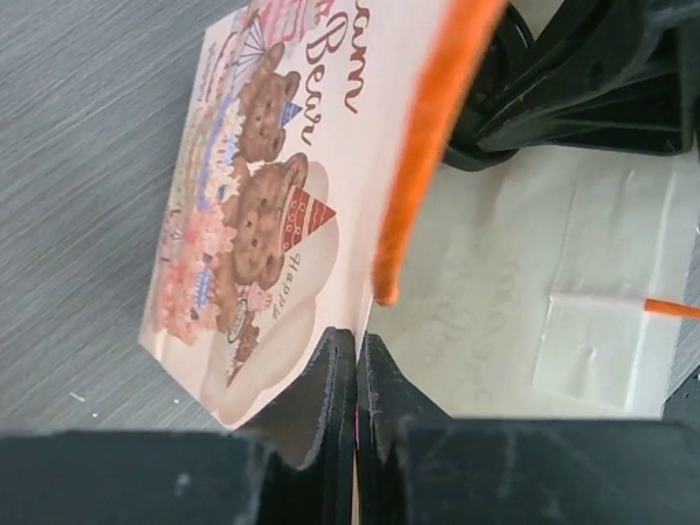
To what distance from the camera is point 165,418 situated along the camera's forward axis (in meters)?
0.393

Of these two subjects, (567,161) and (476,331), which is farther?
(476,331)

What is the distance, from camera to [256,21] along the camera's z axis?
0.276 meters

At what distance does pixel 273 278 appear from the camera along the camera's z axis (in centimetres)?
19.4

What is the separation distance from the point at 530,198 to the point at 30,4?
380 mm

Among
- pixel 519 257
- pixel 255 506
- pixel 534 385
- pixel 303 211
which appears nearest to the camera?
pixel 255 506

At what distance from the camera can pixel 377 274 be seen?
141 mm

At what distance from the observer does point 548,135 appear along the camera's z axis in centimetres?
21.0

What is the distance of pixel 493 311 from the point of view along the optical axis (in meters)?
0.267

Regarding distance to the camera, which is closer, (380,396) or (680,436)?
(680,436)

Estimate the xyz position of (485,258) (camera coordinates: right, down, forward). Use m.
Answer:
(0.070, -0.002, 0.277)

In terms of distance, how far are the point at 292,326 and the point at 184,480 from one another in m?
0.145

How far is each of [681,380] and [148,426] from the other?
1.526 ft

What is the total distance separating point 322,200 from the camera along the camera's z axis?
178 mm

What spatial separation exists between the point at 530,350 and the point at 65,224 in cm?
32.9

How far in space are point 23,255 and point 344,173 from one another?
313 millimetres

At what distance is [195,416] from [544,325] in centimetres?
27.0

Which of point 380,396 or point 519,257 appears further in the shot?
point 519,257

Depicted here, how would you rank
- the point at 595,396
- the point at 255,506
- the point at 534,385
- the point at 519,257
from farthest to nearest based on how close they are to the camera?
the point at 519,257, the point at 534,385, the point at 595,396, the point at 255,506

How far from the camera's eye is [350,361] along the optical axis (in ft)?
0.386

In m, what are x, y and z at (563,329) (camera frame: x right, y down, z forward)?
(0.094, 0.029, 0.232)

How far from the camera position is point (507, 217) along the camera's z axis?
0.881 ft

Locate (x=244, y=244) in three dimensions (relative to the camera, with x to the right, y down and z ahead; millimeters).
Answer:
(-42, -7, 219)
